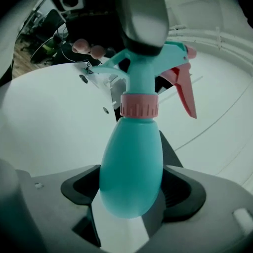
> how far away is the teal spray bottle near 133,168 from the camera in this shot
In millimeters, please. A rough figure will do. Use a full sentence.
Along the camera's viewing axis, the teal spray bottle near 133,168 is 64mm out.
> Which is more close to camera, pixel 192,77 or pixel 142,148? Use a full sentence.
Between pixel 192,77 and pixel 142,148, the one closer to the camera is pixel 142,148.
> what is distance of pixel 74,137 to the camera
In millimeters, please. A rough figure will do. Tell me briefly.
The z-distance from the camera to pixel 74,137 is 228mm.
